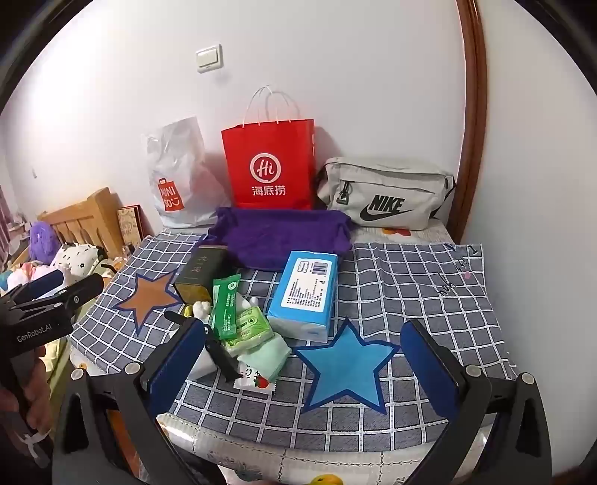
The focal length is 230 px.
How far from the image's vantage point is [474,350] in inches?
11.19

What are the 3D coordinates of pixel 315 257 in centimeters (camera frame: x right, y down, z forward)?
(2.1, 0.7, 41.8)

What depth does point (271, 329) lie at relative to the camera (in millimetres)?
314

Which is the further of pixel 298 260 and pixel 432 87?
pixel 432 87

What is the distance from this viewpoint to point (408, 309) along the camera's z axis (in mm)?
373

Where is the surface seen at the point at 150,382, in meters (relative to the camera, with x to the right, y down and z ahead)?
(-0.051, 0.043, 0.055)

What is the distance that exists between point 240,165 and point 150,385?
23.77 inches

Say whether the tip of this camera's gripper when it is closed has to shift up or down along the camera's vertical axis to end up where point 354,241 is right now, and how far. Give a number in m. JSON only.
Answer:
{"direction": "up", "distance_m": 0.066}

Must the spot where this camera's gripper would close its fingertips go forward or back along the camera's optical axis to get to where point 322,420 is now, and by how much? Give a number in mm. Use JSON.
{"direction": "forward", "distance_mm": 110}

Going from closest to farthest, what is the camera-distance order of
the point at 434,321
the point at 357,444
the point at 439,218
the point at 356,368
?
the point at 357,444 → the point at 356,368 → the point at 434,321 → the point at 439,218

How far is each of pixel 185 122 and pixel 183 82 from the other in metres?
0.26

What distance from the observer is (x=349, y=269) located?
473 millimetres

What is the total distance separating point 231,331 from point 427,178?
578mm

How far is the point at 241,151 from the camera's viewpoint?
0.55 metres

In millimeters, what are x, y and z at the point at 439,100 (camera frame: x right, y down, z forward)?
(405, -457, 478)

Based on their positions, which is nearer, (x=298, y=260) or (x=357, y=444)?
(x=357, y=444)

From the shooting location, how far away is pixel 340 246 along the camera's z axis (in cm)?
49.4

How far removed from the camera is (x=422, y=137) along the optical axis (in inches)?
22.11

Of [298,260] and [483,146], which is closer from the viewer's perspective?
[298,260]

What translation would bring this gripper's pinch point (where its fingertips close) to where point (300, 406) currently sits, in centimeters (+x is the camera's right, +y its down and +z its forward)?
(-0.4, 16.7, 13.0)

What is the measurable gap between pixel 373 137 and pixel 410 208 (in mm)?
240

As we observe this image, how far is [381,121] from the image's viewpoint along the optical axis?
1.831ft

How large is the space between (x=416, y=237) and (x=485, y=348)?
35.3 centimetres

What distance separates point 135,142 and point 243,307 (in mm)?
838

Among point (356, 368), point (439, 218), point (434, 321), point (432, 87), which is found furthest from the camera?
point (439, 218)

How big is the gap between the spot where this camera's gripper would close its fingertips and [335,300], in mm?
291

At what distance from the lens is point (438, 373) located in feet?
0.22
